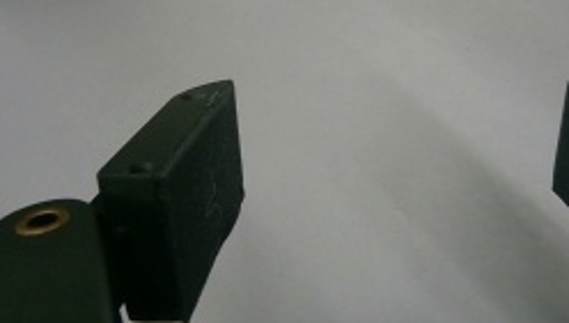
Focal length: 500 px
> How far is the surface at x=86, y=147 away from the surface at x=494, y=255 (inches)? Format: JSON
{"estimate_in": 6.0}
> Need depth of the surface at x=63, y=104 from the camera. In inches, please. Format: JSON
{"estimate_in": 8.6}
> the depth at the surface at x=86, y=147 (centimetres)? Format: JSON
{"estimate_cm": 20.1}
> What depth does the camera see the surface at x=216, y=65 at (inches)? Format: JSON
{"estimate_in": 7.6}
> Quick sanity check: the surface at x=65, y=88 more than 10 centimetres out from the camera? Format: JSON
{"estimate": true}
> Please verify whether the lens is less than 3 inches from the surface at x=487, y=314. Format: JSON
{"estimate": false}
